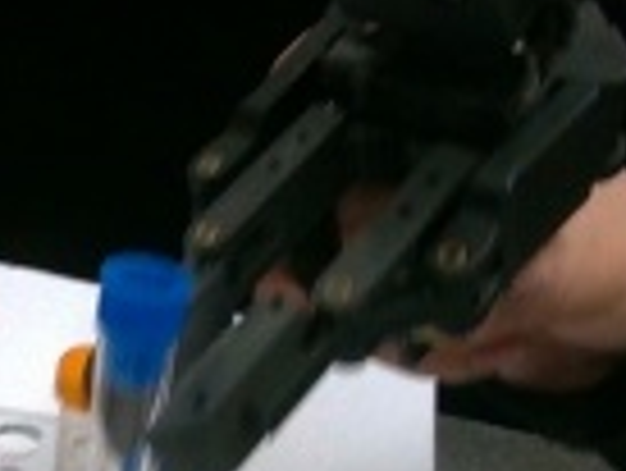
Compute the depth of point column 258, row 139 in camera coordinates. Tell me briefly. The depth is 241 mm.
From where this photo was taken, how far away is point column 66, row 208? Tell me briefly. Its depth is about 1172 mm.
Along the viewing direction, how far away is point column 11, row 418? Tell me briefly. 331 mm, roughly.
